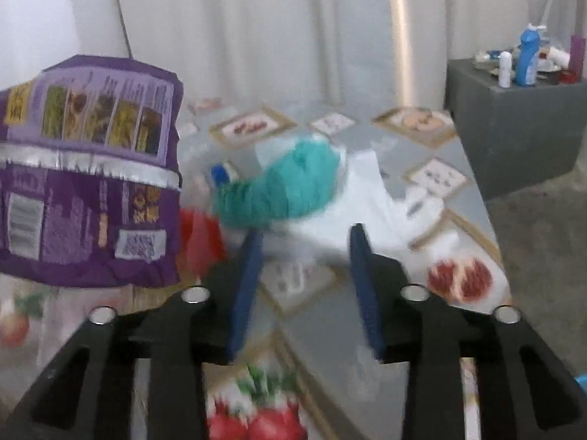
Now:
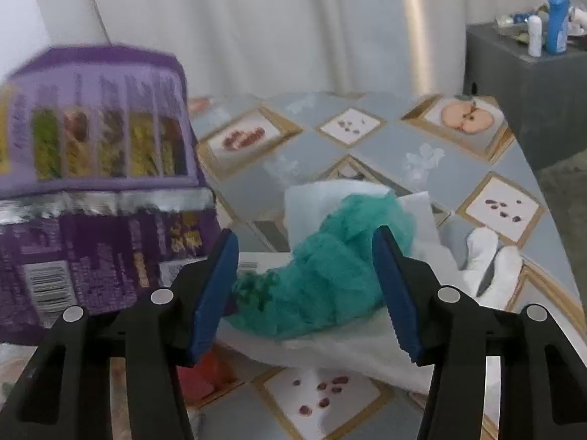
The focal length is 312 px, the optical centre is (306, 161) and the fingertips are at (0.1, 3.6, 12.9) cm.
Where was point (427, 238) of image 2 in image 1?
[370, 178]
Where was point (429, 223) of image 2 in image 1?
[374, 172]
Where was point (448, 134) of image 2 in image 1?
[405, 132]
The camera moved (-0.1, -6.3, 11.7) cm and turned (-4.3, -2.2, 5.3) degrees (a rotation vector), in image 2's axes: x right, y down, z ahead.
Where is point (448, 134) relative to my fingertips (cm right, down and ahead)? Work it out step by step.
Match in image 1: (405, 132)
Lens distortion: small
Corrected for the turn = (405, 132) rotated by (4.3, 2.2, -5.3) degrees = (415, 98)
Shift in y = 98 - 134 = -36 px
Pixels from centre = 98 - 161 = -63 px
Depth = (focal length × move down - pixels from centre × move ahead) / shift = (312 × (-6.3) - (-63) × 11.7) / (-36) = (-1965.6 - (-737.1)) / (-36) = -1228.5 / (-36) = 34.1 cm
Right of the camera ≈ 16.8 cm
Down from the camera ≈ -3.2 cm
From the fingertips = (right, down, depth) - fingertips = (16.8, -3.2, 34.1) - (0.1, 3.6, 12.9) = (16.7, -6.8, 21.2) cm
Would closing now pinch that exact spot? no
